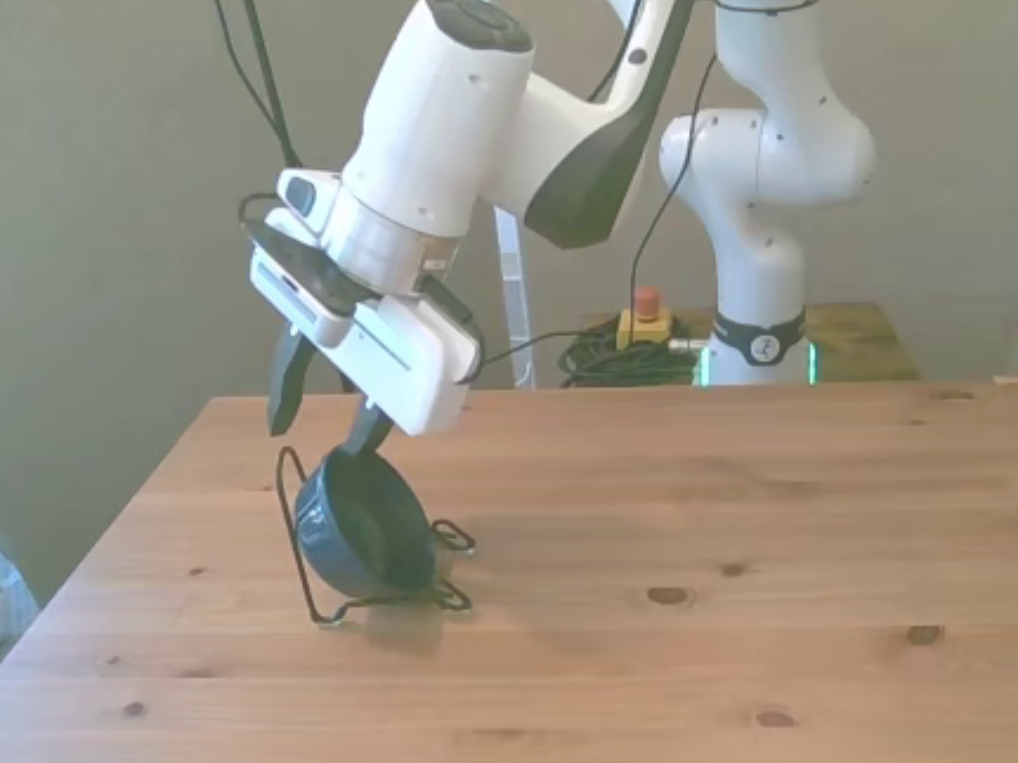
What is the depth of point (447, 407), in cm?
62.1
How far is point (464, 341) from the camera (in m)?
0.600
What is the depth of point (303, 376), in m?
0.705
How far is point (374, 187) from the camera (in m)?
0.570
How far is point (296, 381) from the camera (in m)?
0.702
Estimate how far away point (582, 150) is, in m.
0.625
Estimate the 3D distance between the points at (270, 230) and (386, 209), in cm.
13.2
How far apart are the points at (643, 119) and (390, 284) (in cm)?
21.7
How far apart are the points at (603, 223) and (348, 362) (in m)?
0.202
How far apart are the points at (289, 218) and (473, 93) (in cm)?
17.6
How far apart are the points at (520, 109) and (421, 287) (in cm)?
13.8
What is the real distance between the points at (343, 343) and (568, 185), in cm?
18.9
